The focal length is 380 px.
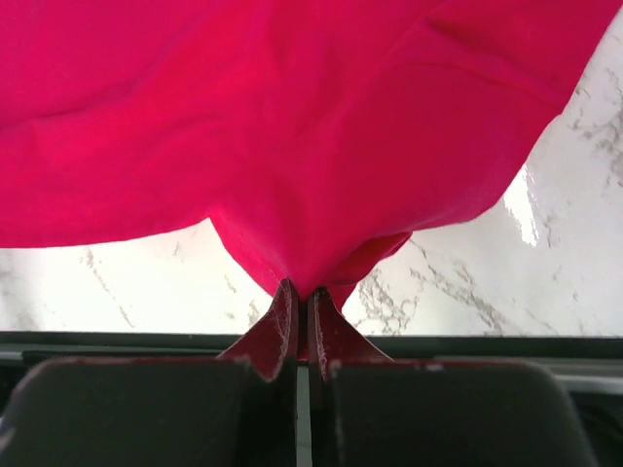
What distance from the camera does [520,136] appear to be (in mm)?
204

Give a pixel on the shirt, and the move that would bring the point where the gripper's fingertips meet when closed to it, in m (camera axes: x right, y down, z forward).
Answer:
[311,146], offset (0.003, -0.075, 0.087)

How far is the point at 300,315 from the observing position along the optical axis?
108mm

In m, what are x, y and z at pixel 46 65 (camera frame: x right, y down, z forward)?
(-0.215, -0.138, 0.308)

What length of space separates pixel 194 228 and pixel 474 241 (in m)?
0.21

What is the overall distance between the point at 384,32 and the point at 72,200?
0.27 metres

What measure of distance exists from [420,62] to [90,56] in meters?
0.25

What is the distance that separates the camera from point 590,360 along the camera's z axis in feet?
0.73

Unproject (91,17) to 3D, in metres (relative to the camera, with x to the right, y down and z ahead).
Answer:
(-0.163, -0.163, 0.281)

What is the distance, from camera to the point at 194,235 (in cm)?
30.9

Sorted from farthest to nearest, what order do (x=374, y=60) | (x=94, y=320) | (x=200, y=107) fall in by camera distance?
(x=94, y=320) → (x=200, y=107) → (x=374, y=60)

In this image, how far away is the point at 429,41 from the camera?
8.01 inches

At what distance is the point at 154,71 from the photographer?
265mm

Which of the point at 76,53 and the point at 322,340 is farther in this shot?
the point at 76,53

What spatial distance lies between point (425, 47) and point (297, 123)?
3.35 inches

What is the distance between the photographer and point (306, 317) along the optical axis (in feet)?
0.35

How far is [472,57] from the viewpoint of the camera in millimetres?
201

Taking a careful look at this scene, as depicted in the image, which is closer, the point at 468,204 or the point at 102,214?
the point at 468,204
